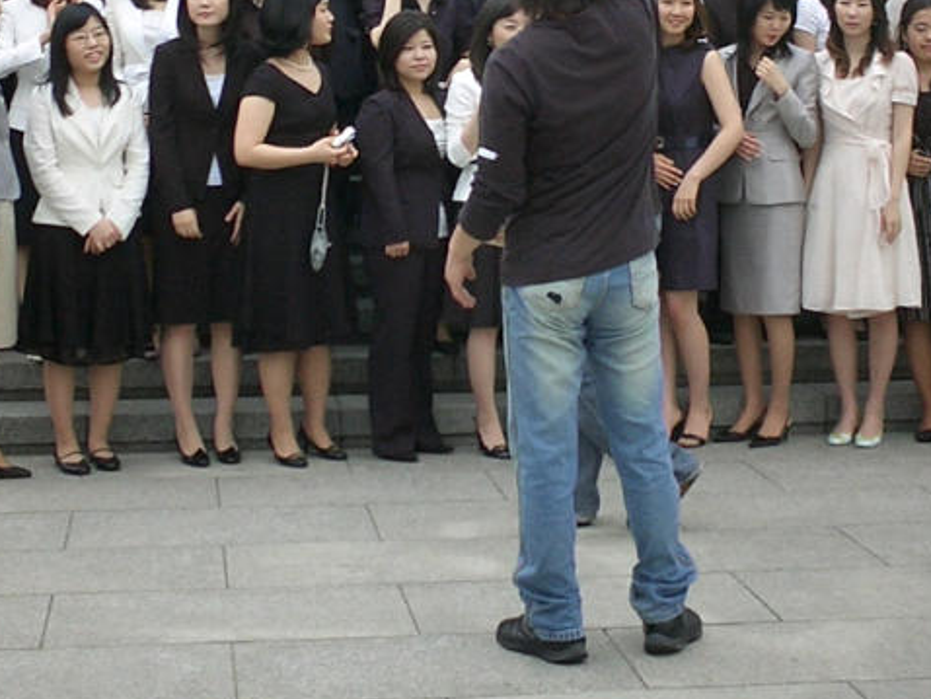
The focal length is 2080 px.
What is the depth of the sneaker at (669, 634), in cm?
500.9
